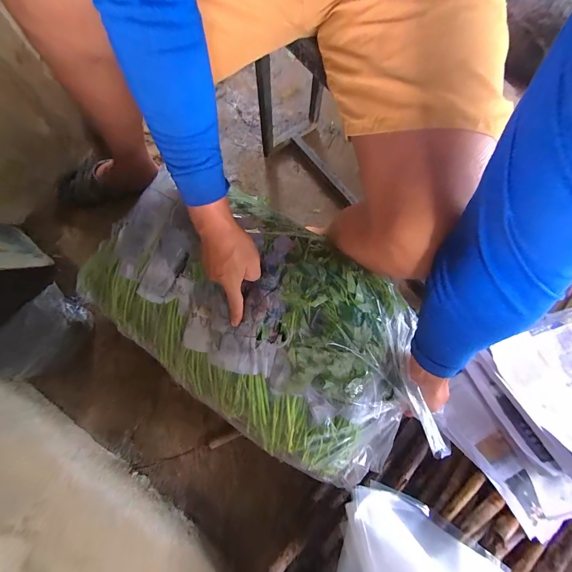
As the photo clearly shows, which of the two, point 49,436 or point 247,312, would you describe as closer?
point 247,312

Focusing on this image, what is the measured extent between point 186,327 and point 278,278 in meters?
0.20

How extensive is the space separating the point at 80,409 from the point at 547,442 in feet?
3.24

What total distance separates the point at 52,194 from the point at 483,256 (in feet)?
3.35

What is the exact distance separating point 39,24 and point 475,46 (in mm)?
564

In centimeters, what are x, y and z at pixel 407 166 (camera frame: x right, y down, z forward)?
(13.0, -12.9, 30.8)

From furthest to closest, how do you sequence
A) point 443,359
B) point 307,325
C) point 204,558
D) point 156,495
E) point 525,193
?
point 156,495
point 204,558
point 307,325
point 443,359
point 525,193

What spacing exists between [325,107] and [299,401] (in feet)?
2.98

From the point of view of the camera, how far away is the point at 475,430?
56.3cm

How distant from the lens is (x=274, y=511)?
60.4cm

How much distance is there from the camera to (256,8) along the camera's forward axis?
401 mm

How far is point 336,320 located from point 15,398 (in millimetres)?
731

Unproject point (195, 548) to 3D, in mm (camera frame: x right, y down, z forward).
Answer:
(-189, 545, 595)

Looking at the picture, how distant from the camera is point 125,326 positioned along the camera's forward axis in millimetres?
570

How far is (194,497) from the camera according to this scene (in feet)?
2.13

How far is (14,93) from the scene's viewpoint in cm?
65.9

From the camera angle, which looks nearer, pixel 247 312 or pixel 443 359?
pixel 443 359

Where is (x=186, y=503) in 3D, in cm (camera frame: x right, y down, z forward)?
(-22.4, 48.9, 64.4)

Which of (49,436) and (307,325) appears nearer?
(307,325)

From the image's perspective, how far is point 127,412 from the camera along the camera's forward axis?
700 mm

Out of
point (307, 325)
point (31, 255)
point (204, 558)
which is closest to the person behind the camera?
point (307, 325)

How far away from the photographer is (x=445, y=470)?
0.57m

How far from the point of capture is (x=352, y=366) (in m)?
0.46
